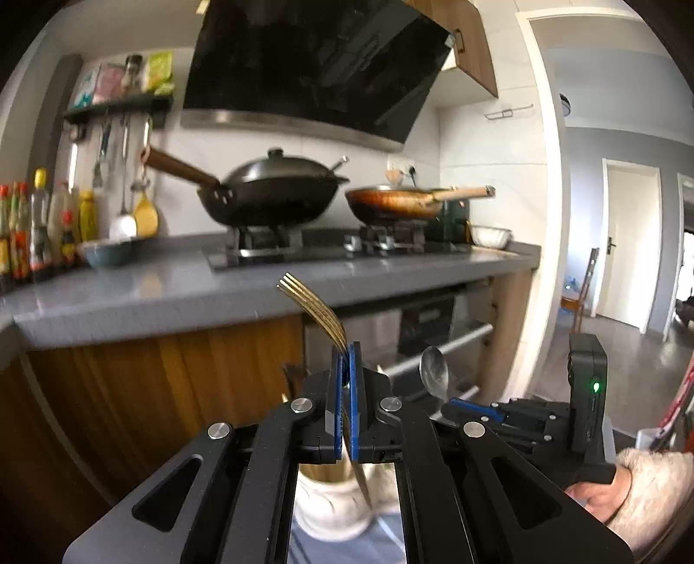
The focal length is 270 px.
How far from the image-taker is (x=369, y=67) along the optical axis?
2.248 ft

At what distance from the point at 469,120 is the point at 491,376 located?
1207mm

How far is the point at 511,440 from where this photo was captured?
0.15 meters

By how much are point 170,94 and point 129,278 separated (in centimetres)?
61.4

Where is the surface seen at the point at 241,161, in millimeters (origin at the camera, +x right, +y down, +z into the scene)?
(-354, -420, 778)

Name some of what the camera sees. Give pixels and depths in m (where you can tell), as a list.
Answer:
- bowl (106, 251)
- grey countertop (172, 286): 0.294 m
- copper pan (400, 201): 0.692 m
- white holder (330, 505): 0.194 m
- black wok (277, 191): 0.483 m
- gold fork (315, 306)

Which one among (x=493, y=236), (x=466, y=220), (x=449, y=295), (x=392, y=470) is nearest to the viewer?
(x=392, y=470)

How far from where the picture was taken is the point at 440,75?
822 millimetres

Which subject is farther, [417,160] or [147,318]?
[417,160]

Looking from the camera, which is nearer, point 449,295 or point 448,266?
point 448,266

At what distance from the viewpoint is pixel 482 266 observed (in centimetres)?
60.8

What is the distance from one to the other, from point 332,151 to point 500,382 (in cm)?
121.1

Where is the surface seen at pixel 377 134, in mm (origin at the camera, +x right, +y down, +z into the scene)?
(121, -610, 942)

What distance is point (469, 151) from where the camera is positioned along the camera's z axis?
43.76 inches

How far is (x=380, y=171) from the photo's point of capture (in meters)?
1.09

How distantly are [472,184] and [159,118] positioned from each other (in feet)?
4.39

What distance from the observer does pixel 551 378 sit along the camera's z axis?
1.32 meters

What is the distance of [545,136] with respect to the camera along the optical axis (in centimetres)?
74.7
